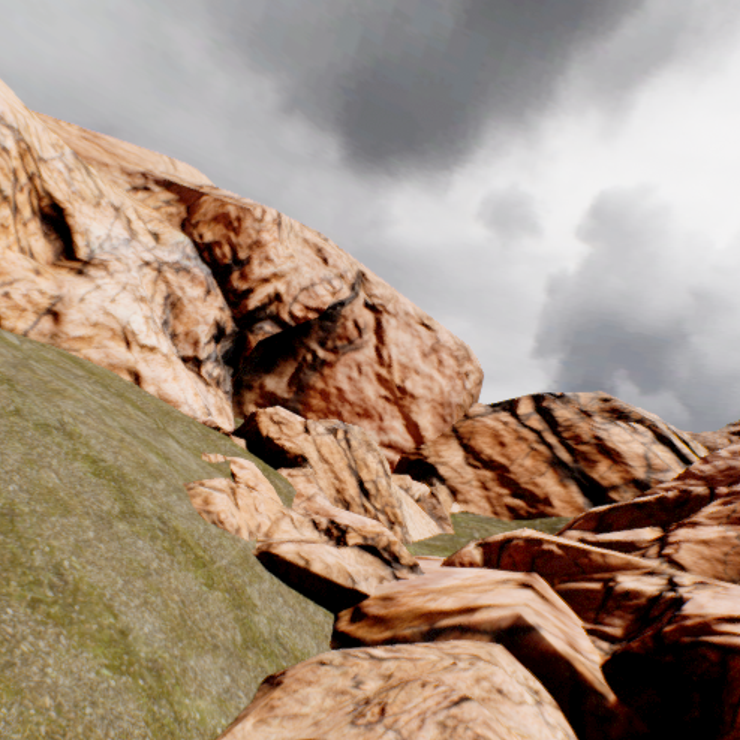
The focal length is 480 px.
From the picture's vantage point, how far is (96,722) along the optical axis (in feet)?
17.3

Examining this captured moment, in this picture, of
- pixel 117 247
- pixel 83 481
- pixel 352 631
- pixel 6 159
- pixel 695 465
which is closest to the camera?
pixel 83 481

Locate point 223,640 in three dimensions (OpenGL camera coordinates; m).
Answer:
(-2.65, -4.88, -8.08)

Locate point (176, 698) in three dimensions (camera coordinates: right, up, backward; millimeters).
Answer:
(-2810, -4752, -6347)

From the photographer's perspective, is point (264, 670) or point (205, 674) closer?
point (205, 674)

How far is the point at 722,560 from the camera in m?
13.3

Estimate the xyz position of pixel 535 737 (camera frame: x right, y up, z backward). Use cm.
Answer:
(212, -475, -604)

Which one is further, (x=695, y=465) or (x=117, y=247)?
(x=695, y=465)

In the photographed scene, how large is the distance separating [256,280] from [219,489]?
796 inches

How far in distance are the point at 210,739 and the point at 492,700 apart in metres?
4.01

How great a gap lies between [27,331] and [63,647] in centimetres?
1727

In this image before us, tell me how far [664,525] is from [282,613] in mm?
13709

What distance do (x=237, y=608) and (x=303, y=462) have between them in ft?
36.9

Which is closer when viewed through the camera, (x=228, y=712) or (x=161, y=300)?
(x=228, y=712)

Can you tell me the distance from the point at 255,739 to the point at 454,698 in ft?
9.21

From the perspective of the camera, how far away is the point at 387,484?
22.8 m

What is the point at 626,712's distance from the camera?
321 inches

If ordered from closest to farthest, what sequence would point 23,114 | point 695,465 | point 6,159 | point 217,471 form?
point 217,471, point 6,159, point 23,114, point 695,465

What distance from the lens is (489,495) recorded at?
109ft

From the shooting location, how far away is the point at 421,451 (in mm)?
36235

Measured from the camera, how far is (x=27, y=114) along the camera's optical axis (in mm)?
21133

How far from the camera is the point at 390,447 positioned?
35.8m

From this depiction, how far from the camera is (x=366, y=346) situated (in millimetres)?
36771
